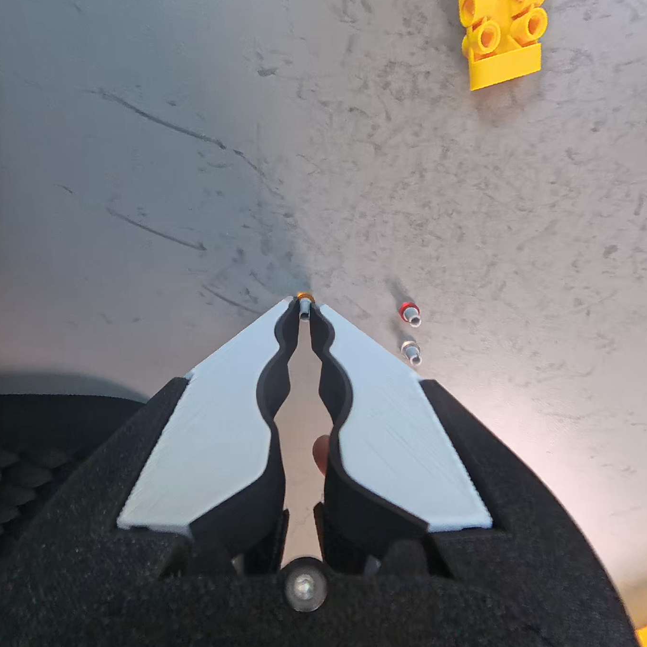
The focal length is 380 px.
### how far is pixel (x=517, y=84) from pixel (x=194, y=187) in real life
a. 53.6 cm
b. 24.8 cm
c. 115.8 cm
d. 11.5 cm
d

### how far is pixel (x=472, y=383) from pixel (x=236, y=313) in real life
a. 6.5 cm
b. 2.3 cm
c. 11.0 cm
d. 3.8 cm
c

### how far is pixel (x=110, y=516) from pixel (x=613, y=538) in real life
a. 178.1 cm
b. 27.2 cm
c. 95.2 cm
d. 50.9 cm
b

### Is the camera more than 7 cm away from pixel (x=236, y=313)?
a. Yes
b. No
a

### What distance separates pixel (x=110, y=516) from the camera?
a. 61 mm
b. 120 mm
a

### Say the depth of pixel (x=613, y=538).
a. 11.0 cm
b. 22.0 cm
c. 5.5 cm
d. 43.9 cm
b

